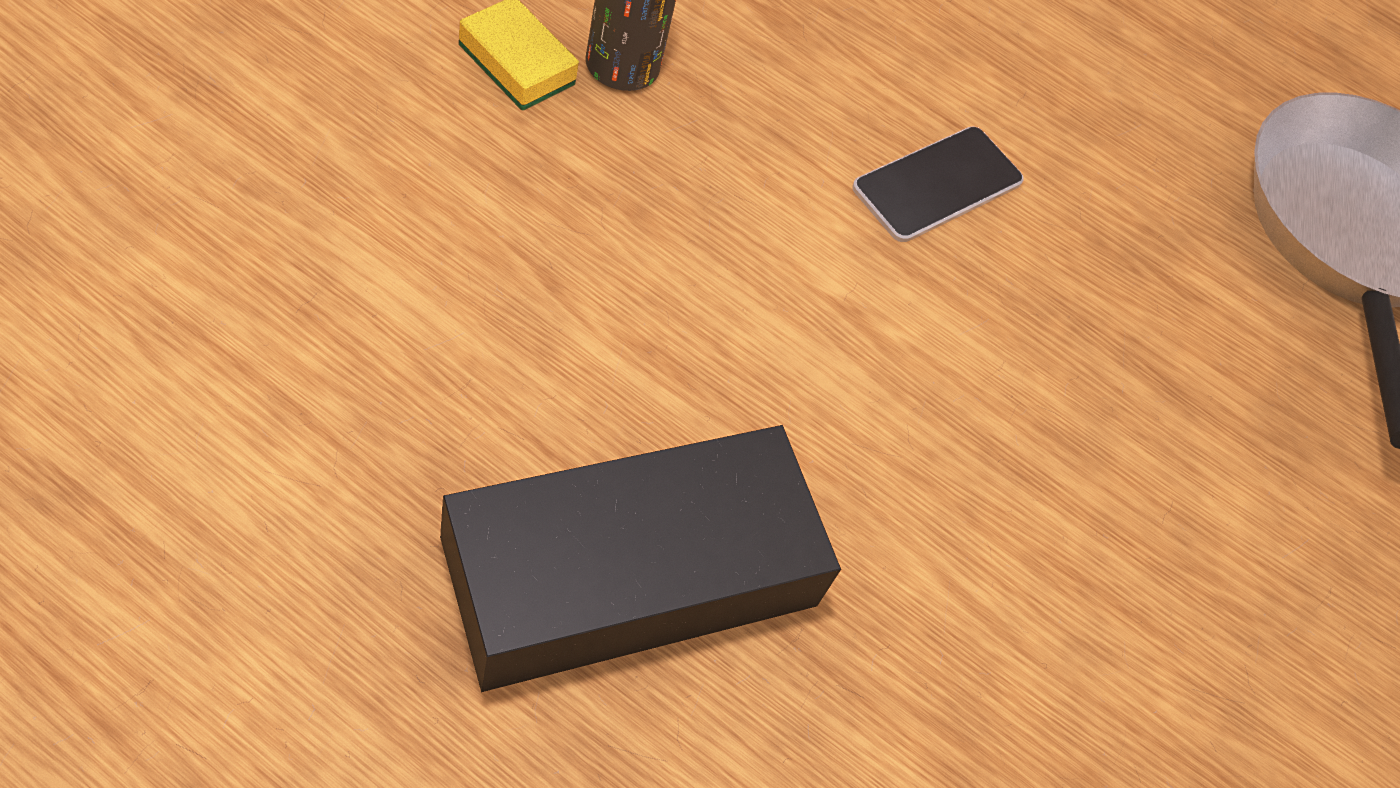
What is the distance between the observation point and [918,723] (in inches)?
37.92

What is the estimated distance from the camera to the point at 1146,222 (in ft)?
4.110

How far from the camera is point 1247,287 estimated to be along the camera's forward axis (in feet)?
4.050

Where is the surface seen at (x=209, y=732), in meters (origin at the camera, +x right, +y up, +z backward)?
(-0.306, -0.211, -0.872)

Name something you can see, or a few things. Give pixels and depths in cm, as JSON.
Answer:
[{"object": "phone", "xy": [937, 183], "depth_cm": 121.9}]

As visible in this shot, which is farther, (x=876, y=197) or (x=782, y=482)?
(x=876, y=197)

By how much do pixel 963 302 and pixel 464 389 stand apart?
0.421m

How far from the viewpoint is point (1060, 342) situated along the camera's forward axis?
1.162 m

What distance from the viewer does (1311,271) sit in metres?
1.237

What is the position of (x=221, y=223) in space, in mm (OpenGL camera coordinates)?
(-366, 130, -1069)

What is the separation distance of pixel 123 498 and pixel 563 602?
31.1 centimetres

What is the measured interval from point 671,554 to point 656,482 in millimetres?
54

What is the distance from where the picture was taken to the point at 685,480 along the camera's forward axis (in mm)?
953

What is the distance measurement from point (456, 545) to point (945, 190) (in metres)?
0.560

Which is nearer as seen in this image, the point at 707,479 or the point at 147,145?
the point at 707,479

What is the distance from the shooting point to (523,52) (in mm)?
1179

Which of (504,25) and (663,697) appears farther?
(504,25)

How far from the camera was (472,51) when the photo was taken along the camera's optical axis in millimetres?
1195
